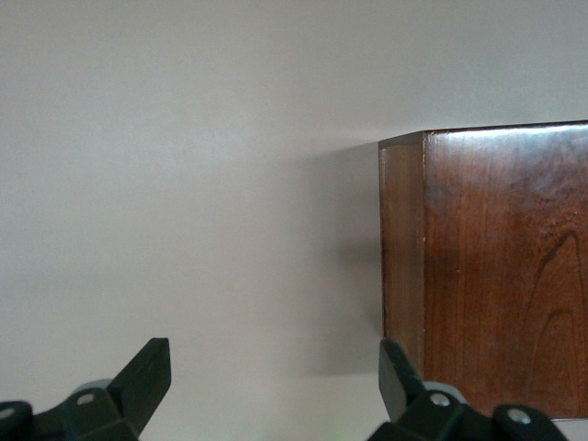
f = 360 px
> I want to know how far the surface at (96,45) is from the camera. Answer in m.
roughly 0.549 metres
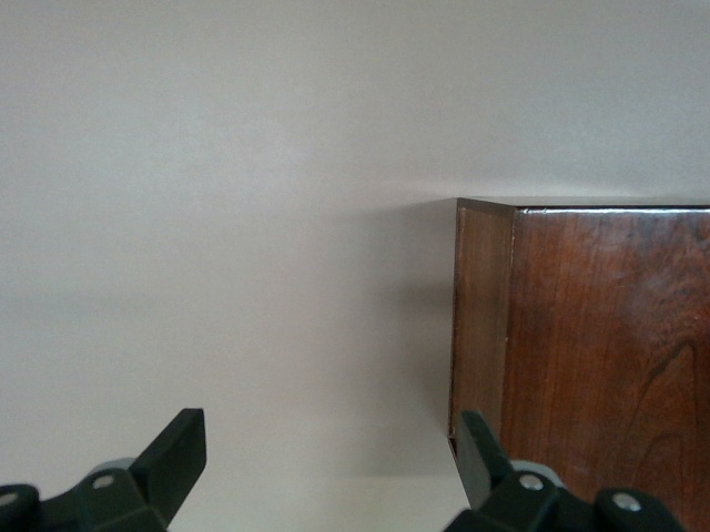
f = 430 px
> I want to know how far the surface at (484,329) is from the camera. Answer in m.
roughly 0.438 metres
